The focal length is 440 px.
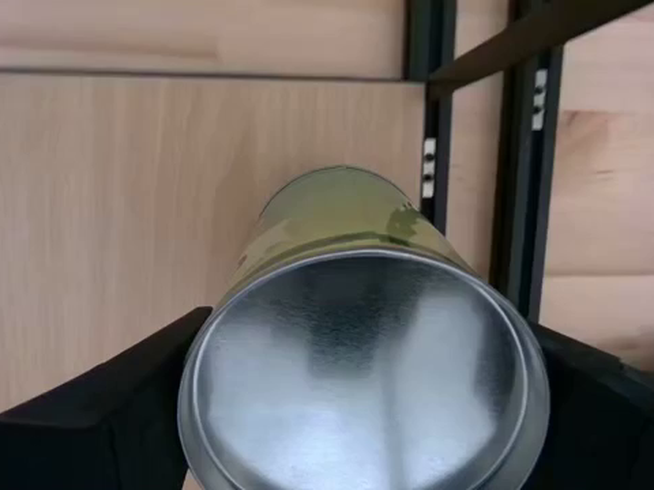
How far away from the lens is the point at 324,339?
0.084 meters

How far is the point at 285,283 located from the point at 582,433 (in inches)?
2.19

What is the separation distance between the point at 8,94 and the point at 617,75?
1.010ft

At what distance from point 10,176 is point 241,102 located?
0.101 m

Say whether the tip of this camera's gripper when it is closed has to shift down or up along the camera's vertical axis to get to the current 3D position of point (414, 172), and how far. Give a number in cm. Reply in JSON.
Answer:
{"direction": "up", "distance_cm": 5.2}

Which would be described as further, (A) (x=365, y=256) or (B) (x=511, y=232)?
(B) (x=511, y=232)

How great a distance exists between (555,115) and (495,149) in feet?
0.109

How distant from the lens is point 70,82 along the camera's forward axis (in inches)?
6.93

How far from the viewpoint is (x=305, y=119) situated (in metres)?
0.189

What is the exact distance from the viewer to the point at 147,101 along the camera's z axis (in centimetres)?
18.0

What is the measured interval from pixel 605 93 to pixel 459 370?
242mm

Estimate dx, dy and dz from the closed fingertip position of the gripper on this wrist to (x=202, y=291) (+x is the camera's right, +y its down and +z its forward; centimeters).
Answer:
(-6.2, 0.2, 8.6)

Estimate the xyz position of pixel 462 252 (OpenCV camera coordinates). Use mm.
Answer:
(77, 4, 255)

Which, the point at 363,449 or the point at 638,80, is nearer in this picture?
the point at 363,449

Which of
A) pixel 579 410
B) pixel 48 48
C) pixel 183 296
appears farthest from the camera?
pixel 48 48

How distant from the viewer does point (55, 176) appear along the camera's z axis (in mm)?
180

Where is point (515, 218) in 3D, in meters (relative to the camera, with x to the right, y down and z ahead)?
(0.103, -0.015, 0.245)

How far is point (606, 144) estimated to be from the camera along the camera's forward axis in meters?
0.259

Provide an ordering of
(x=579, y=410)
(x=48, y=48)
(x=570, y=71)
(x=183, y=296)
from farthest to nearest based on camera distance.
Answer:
(x=570, y=71) → (x=48, y=48) → (x=183, y=296) → (x=579, y=410)

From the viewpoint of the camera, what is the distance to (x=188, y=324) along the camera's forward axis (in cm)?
9.2

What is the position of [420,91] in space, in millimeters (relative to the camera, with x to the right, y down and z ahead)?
(40, -66, 191)

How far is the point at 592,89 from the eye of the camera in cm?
25.4

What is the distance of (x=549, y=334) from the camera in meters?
0.091

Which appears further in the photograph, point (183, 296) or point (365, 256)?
point (183, 296)

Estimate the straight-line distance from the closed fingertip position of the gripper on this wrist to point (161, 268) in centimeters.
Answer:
11.4

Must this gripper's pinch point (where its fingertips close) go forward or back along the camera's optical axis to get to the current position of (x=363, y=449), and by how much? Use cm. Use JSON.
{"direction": "back", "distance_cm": 2.1}

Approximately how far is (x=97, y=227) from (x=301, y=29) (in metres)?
0.145
